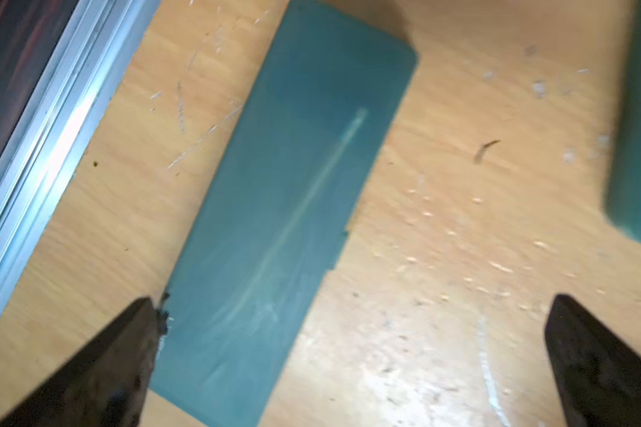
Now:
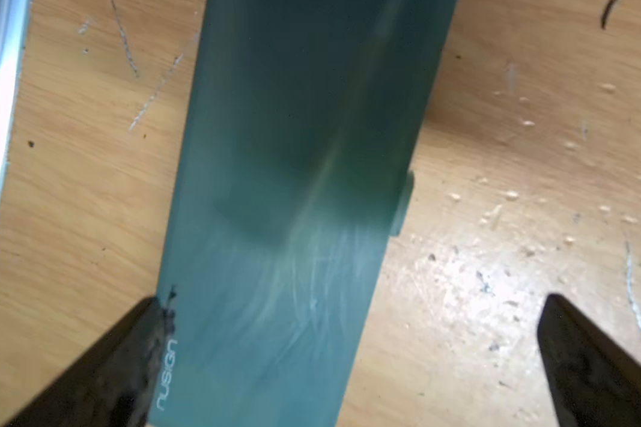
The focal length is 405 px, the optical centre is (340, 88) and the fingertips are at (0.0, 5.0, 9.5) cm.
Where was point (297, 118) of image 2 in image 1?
[283, 182]
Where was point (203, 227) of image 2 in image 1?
[208, 246]
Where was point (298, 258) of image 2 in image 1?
[266, 275]
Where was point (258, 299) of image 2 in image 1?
[233, 297]
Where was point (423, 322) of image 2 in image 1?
[342, 342]
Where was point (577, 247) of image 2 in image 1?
[449, 304]
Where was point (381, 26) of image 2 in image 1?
[345, 136]
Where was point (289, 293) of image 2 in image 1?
[255, 298]
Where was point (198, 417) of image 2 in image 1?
[173, 380]
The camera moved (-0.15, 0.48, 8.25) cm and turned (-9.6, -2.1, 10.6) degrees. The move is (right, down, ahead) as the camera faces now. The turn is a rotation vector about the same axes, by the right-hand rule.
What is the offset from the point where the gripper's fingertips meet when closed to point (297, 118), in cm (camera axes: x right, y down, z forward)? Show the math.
Same point in image 1: (283, 182)
Lens distortion: small, but non-square pixels can throw off triangulation
Depth ≈ 11.7 cm
Right of the camera = (x − centre x) × depth ÷ focal length = (297 − 340) × 11.7 ÷ 405 = -1.2 cm
Down from the camera = (y − centre y) × depth ÷ focal length = (118 − 88) × 11.7 ÷ 405 = 0.9 cm
From the fingertips = (right, down, depth) − fingertips = (-1.2, 0.9, 11.7) − (0.0, 5.0, 9.5) = (-1.2, -4.1, 2.2) cm
Would closing now pinch that exact spot? no
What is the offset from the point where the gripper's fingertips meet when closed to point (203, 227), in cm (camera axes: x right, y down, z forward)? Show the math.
Same point in image 1: (208, 246)
Lens distortion: small
Corrected for the turn = (208, 246) rotated by (9.6, 2.1, -10.6) degrees = (254, 190)
Parallax in x = 254 − 203 = 51 px
Pixels from centre = 254 − 340 = -86 px
Depth = (focal length × move right − pixels from centre × move ahead) ÷ parallax = (405 × (-0.15) − (-86) × 8.25) ÷ 51 = (-60.75 − (-709.5)) ÷ 51 = 648.75 ÷ 51 = 12.7 cm
Right of the camera ≈ -4.3 cm
Down from the camera ≈ 4.1 cm
From the fingertips = (right, down, depth) − fingertips = (-4.3, 4.1, 12.7) − (0.0, 5.0, 9.5) = (-4.3, -0.9, 3.2) cm
Would closing now pinch that exact spot? no
